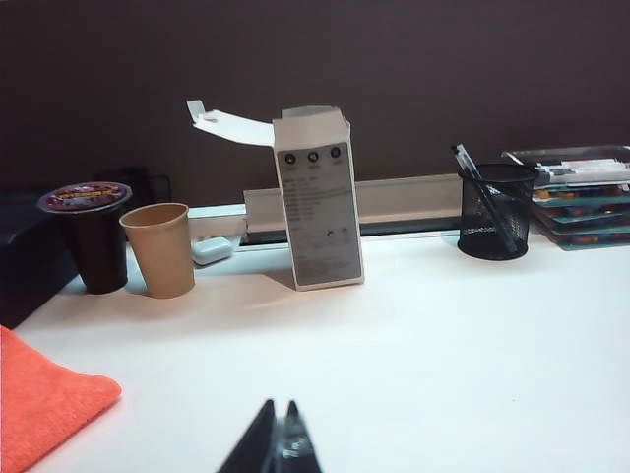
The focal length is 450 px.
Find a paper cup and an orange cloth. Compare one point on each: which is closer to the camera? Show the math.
Paper cup: pixel (159, 249), depth ≈ 49.0 cm
Orange cloth: pixel (44, 397), depth ≈ 35.9 cm
Comparison: 35.9 < 49.0
Answer: orange cloth
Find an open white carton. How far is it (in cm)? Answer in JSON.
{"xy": [317, 200], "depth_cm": 46.7}
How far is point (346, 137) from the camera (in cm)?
44.8
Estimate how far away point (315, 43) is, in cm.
65.2
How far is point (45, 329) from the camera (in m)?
0.48
